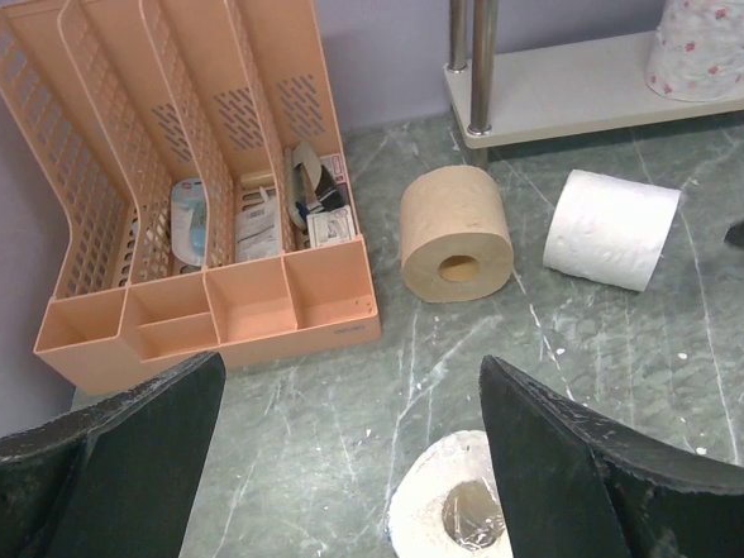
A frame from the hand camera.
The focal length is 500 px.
Q: The gripper needs to line up with the tan roll at (456, 243); what side-to-side move does that take? Reply in plain English.
A: Looks like 7.8 centimeters to the right.
Q: How far do the fingertips need to slide left or right to match up with the white paper towel roll at (611, 224)? Reply in plain English.
A: 22.3 centimeters to the right, more or less.
Q: would 10 centimeters of forward travel leave the gripper short of the white paper towel roll at (611, 224)
Return a boolean.
A: True
